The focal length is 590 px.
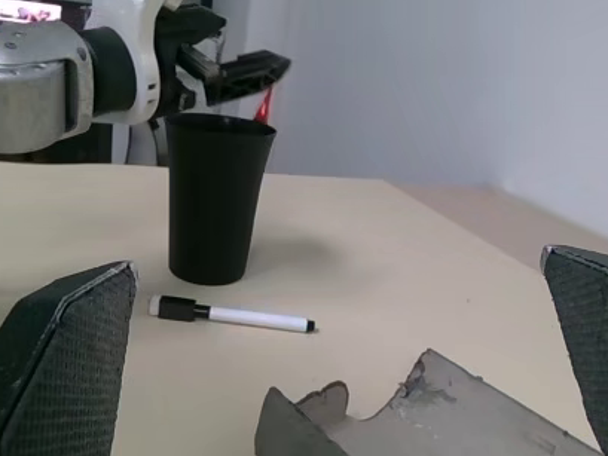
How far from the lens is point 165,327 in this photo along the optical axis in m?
0.363

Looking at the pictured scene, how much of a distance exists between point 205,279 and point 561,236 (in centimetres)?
46.3

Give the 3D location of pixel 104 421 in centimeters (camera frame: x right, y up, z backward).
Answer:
(-2.8, -2.7, -8.1)

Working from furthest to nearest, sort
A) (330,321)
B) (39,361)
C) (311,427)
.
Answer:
(330,321), (311,427), (39,361)

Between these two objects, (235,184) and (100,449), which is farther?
(235,184)

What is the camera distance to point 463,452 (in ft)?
0.969

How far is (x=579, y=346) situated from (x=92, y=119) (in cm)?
29.7

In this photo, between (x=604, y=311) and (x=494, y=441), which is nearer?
(x=604, y=311)

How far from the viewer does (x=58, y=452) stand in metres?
0.066

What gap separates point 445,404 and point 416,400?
1.6 centimetres

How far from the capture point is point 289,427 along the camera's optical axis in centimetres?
24.4

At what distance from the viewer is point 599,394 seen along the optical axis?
8.4 cm

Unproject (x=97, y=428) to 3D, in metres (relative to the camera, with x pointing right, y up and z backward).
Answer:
(-0.028, -0.027, -0.078)

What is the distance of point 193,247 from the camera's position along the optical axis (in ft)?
1.381

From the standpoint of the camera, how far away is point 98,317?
8.1 cm

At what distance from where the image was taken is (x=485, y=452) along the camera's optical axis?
29.3 centimetres

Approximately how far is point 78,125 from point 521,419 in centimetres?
26.7
